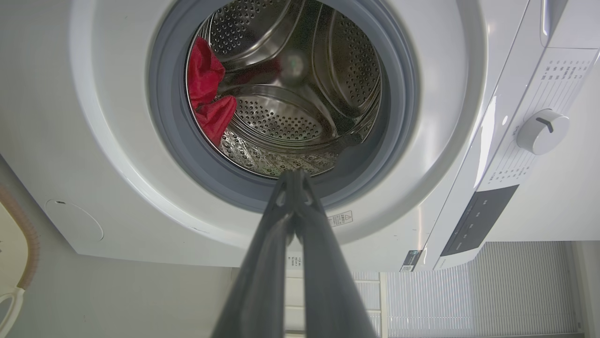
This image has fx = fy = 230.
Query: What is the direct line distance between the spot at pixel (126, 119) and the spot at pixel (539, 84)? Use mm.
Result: Close to 529 mm.
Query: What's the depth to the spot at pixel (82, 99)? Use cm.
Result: 28.4 cm, roughly.
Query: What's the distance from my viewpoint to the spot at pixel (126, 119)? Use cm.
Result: 31.7 cm.
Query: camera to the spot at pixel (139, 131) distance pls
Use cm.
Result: About 32.7 cm.
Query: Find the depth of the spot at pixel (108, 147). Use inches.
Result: Somewhere near 12.8 in.
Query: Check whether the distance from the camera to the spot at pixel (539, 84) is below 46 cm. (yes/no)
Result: Yes
